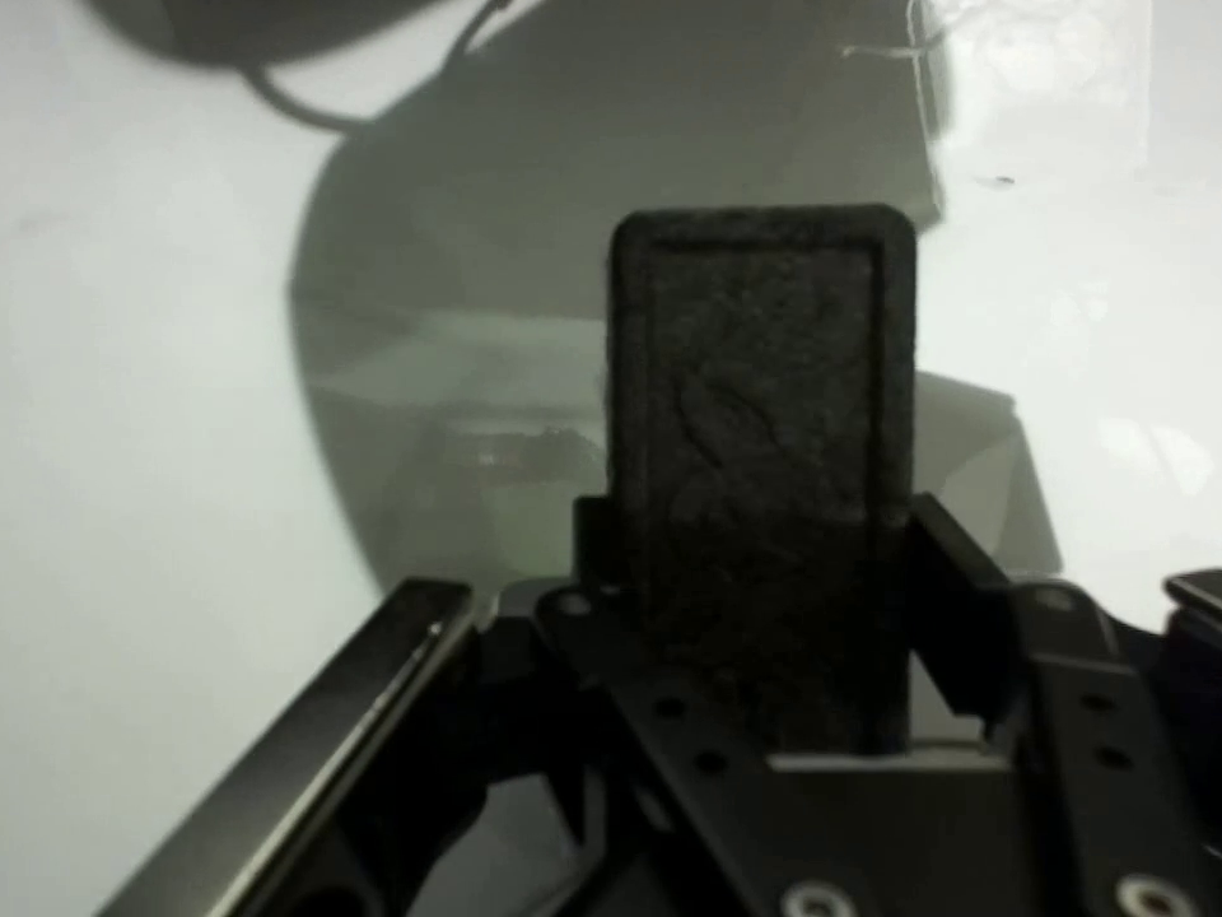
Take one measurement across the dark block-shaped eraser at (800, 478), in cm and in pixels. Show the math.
Physical span ≈ 5.0 cm
Edges: (609, 475), (912, 480)
Span in pixels = sqrt((912 - 609)^2 + (480 - 475)^2) = 303 px
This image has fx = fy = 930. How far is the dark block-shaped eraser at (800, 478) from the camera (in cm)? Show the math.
Depth = focal length * physical span / span in pixels = 930 * 5.0 / 303 = 15.3 cm
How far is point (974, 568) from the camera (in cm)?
13.8
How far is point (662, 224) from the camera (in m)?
0.159
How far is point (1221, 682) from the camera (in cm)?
11.3
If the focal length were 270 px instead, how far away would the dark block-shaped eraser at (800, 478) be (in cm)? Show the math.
Depth = focal length * physical span / span in pixels = 270 * 5.0 / 303 = 4.5 cm
